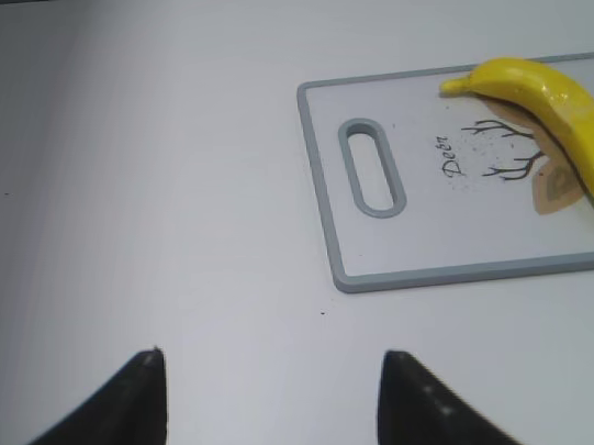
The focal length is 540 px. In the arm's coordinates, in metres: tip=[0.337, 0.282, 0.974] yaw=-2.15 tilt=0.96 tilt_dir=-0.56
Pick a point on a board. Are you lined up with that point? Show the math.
Board: pixel (434, 253)
Where the gripper would land, going straight down: below the picture
Gap right in the picture ≈ 0.117 m
Gap up in the picture ≈ 0.181 m
Picture right, in the arm's axes = (cos(yaw), sin(yaw)) = (cos(-2.15), sin(-2.15)) = (-0.547, -0.837)
Picture up, in the arm's axes = (-sin(yaw), cos(yaw)) = (0.837, -0.547)
Move = gap right × picture right + gap up × picture up = 0.117 × (-0.547, -0.837) + 0.181 × (0.837, -0.547) = (0.087, -0.197) m
New position = tip + move = (0.337, 0.282) + (0.087, -0.197) = (0.424, 0.085) m
Length of the move = √(0.087² + (-0.197)²) = 0.215 m
Lined up (within 0.02 m)? 0.215 ≥ 0.02, so no
